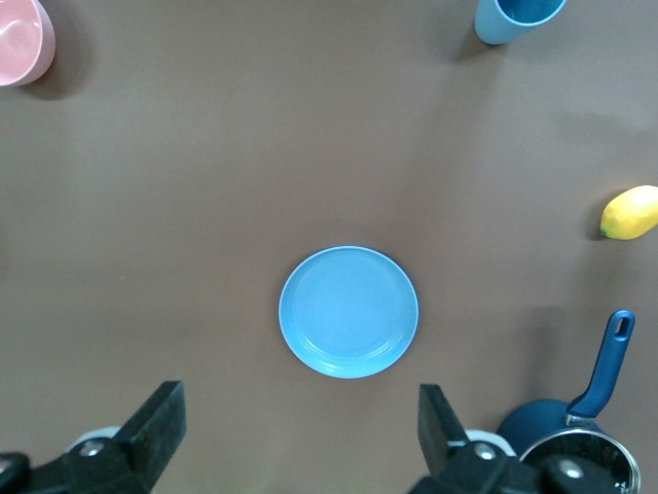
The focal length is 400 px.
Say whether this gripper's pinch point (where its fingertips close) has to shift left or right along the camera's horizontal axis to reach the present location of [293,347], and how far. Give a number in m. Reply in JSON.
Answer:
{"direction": "left", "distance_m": 0.045}

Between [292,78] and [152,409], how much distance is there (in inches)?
19.45

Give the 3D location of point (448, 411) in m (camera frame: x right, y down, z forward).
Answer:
(0.037, 0.052, 0.127)

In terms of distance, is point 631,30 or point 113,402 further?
point 113,402

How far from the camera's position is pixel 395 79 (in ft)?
1.73

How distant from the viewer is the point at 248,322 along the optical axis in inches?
23.62

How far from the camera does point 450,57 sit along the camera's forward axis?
520mm

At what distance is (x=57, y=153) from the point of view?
566 mm

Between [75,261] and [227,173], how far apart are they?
0.27m

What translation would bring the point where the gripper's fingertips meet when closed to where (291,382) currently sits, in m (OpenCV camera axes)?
(-0.051, 0.147, 0.452)

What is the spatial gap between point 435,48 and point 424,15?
0.04 metres

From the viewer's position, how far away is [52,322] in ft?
2.02

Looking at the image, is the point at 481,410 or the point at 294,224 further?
the point at 481,410

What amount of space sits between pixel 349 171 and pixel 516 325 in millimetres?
333

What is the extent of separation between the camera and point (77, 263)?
59.5 centimetres

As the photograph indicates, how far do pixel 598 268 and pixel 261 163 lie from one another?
1.643ft

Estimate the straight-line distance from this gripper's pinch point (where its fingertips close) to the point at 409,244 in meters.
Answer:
0.43

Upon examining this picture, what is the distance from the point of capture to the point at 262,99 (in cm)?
54.0

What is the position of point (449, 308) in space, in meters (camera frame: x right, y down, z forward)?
(0.173, 0.087, 0.582)

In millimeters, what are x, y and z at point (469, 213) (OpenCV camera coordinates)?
(193, -49, 556)

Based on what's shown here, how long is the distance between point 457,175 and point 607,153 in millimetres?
203

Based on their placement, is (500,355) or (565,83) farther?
(500,355)

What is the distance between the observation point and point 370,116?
53.8 centimetres

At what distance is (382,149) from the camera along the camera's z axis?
0.55m

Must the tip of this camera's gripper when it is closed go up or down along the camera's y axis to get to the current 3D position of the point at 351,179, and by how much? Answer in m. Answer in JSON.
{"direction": "up", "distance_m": 0.156}
